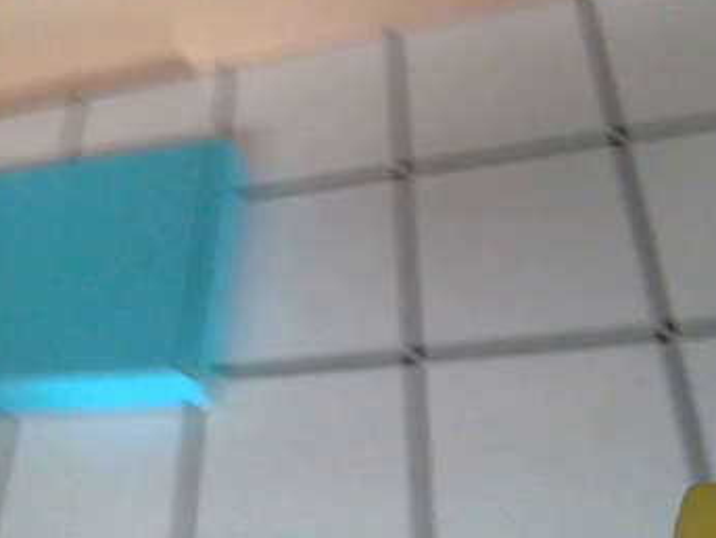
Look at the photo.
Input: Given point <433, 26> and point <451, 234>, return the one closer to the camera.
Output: point <451, 234>
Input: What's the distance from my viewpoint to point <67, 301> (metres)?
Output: 0.380
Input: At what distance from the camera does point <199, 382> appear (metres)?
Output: 0.356
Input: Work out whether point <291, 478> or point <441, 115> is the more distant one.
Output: point <441, 115>
